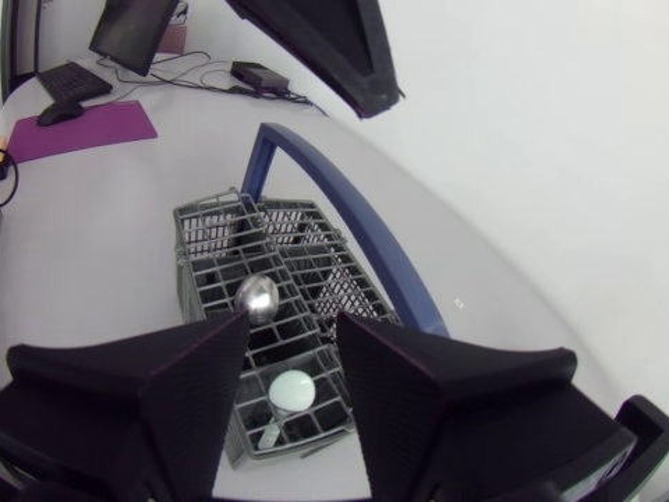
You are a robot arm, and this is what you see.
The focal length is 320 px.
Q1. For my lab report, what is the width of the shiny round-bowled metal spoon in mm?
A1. My estimate is 28 mm.

